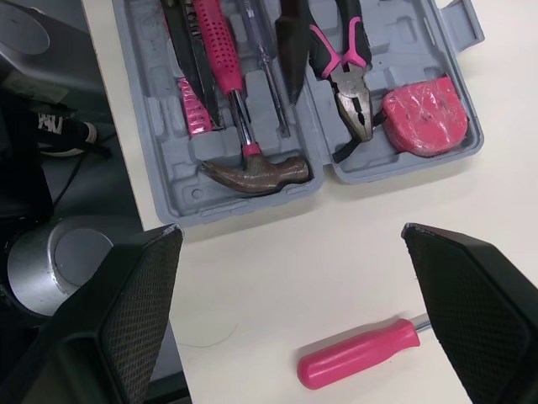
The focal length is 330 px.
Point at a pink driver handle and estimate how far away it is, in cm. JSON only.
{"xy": [325, 366], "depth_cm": 21.4}
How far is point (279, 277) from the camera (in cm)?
23.9
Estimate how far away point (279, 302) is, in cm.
23.7
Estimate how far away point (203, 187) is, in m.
0.240
